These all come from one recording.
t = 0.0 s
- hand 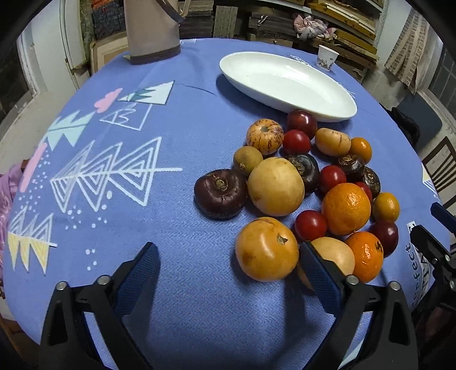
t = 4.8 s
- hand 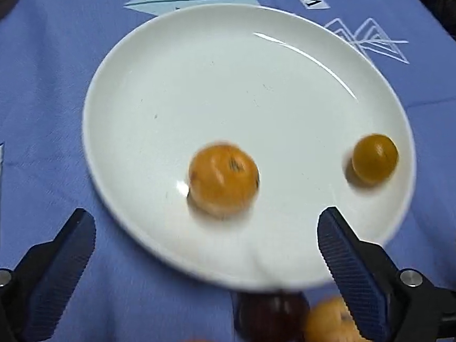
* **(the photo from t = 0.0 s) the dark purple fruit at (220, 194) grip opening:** 4 cm.
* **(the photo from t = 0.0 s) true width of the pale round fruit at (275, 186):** 4 cm.
